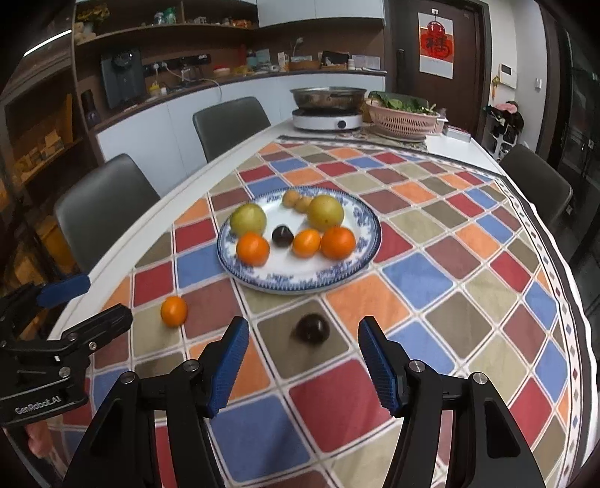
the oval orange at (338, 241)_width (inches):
1.6
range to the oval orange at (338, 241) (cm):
25.2
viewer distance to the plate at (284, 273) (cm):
25.8
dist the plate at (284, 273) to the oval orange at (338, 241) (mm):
70
